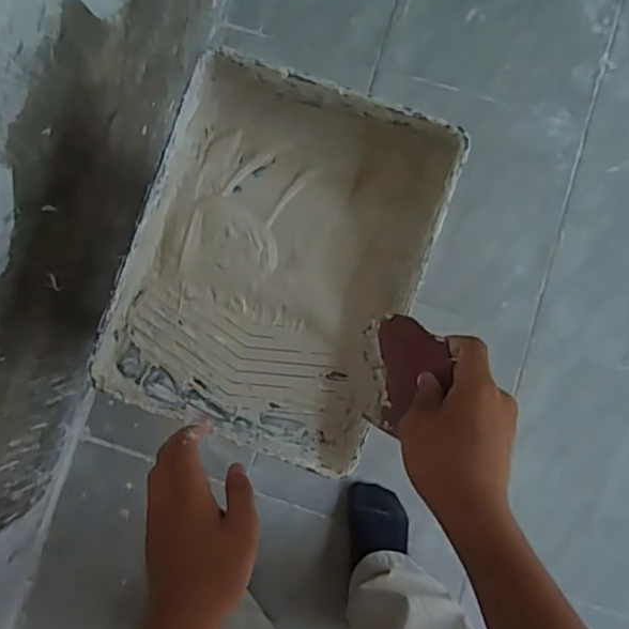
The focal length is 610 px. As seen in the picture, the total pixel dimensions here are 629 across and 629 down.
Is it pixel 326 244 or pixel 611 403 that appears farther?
pixel 611 403

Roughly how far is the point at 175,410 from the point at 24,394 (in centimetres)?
30.3

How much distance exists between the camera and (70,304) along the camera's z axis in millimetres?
828

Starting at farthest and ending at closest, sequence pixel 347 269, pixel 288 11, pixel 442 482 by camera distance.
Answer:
pixel 288 11
pixel 347 269
pixel 442 482

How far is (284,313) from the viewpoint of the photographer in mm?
616

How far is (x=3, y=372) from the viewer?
2.338ft

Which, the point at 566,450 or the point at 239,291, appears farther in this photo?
the point at 566,450

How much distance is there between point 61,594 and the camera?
107.8cm

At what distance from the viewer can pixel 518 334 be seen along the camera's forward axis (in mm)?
1091

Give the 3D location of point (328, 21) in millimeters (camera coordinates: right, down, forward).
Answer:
(26, -539, 1087)

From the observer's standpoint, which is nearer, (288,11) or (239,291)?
(239,291)

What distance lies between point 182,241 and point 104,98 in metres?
0.26

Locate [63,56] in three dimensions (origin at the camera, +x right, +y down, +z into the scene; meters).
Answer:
(-0.260, -0.267, 0.598)

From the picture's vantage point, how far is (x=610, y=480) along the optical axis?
1082 millimetres

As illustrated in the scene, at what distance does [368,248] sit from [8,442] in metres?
0.54

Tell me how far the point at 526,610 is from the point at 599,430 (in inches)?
32.68

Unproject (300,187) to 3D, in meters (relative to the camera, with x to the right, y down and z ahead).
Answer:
(-0.016, -0.134, 0.634)

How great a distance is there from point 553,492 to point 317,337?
0.67m

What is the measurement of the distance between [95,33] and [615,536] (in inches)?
43.04

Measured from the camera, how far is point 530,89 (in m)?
1.09

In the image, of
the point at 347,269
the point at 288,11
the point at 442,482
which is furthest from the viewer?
the point at 288,11

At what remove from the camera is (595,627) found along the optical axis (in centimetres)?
106.9

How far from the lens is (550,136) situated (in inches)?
41.53
